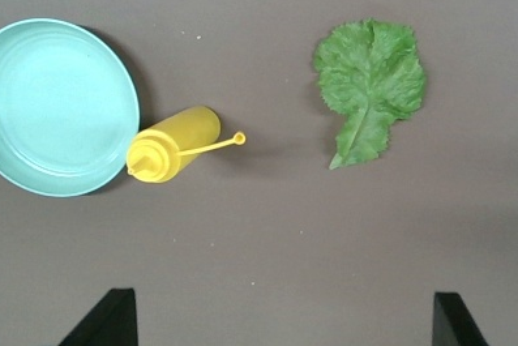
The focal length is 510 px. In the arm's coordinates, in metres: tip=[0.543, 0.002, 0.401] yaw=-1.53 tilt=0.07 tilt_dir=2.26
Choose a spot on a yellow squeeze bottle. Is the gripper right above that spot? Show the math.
Yellow squeeze bottle: at (167, 146)
Where the gripper would land: (331, 115)
Error right in the image ≈ -0.134 m
Error up in the image ≈ -0.005 m
Image right, in the arm's axes = (cos(yaw), sin(yaw)) = (cos(-1.53), sin(-1.53)) = (0.041, -0.999)
Image up, in the arm's axes = (-sin(yaw), cos(yaw)) = (0.999, 0.041)
Move = error right × image right + error up × image up = -0.134 × (0.041, -0.999) + (-0.005) × (0.999, 0.041) = (-0.010, 0.134) m
Goal = tip + move = (0.543, 0.002) + (-0.010, 0.134) = (0.533, 0.136) m
Length of the move = √((-0.010)² + 0.134²) = 0.134 m
Lined up (within 0.02 m)? 0.134 ≥ 0.02, so no
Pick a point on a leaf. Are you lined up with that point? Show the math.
Leaf: at (373, 78)
Where the gripper would land: (331, 115)
Error right in the image ≈ 0.047 m
Error up in the image ≈ 0.041 m
Image right, in the arm's axes = (cos(yaw), sin(yaw)) = (cos(-1.53), sin(-1.53)) = (0.041, -0.999)
Image up, in the arm's axes = (-sin(yaw), cos(yaw)) = (0.999, 0.041)
Move = error right × image right + error up × image up = 0.047 × (0.041, -0.999) + 0.041 × (0.999, 0.041) = (0.043, -0.045) m
Goal = tip + move = (0.543, 0.002) + (0.043, -0.045) = (0.586, -0.043) m
Length of the move = √(0.043² + (-0.045)²) = 0.062 m
Lined up (within 0.02 m)? 0.062 ≥ 0.02, so no
